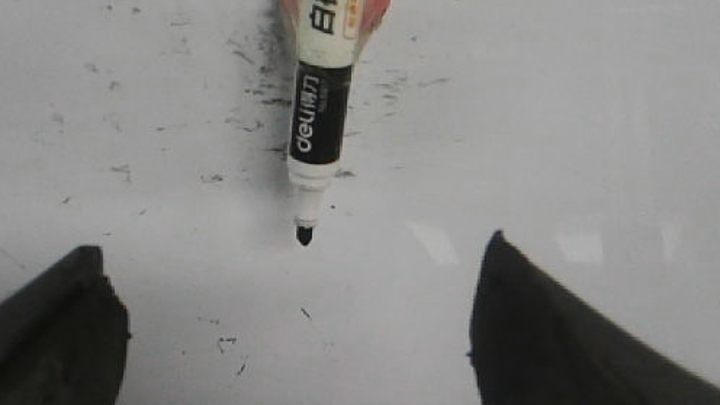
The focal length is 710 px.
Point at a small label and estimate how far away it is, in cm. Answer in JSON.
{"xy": [321, 89], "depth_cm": 18.0}
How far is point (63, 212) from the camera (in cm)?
22.6
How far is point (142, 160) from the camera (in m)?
0.218
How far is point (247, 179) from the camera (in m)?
0.221
